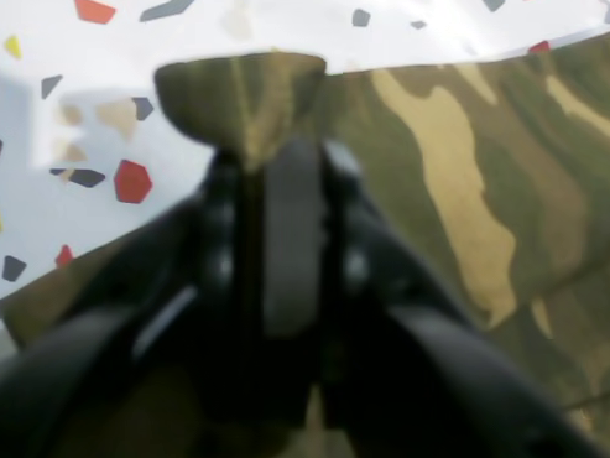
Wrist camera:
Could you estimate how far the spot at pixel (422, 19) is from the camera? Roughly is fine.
About 9in.
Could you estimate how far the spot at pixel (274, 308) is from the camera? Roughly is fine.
About 4in.
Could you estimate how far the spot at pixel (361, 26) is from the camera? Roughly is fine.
About 9in.
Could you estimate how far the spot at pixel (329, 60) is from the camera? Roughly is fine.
About 9in.
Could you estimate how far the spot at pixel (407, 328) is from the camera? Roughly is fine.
About 3in.
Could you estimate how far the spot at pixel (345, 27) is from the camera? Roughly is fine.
About 9in.
